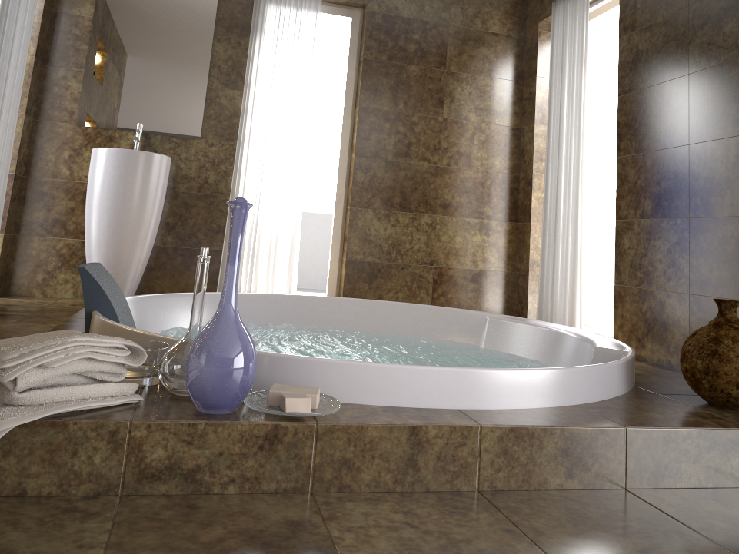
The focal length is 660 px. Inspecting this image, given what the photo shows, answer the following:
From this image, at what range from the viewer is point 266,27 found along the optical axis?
433cm

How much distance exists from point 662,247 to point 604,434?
2174 millimetres

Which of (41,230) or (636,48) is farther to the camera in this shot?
(41,230)

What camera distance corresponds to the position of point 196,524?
117 centimetres

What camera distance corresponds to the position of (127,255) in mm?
3902

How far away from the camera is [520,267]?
15.9 ft

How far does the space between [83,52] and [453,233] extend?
2.78 metres

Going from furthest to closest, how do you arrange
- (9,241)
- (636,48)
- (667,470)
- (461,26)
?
(461,26)
(9,241)
(636,48)
(667,470)

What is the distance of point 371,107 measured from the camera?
15.1 ft

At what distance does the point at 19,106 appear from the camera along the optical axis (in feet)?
12.7

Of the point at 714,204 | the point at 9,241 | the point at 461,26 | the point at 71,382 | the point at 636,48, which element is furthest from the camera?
the point at 461,26

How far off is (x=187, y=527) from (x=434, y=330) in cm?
205

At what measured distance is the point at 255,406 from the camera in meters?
1.35

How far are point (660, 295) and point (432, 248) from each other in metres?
1.72

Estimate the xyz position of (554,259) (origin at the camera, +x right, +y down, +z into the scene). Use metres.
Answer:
(1.18, -0.11, 4.29)

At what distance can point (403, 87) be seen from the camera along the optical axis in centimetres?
464

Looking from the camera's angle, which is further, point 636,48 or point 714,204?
point 636,48

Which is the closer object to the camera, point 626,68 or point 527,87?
point 626,68

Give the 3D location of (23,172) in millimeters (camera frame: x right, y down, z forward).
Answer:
(-2126, -636, 4067)

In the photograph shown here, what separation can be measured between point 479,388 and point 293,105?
3.30 meters

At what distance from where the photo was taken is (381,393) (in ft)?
4.98

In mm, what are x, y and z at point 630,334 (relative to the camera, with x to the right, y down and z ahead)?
(1377, 294, 3641)

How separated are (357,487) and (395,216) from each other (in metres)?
3.42
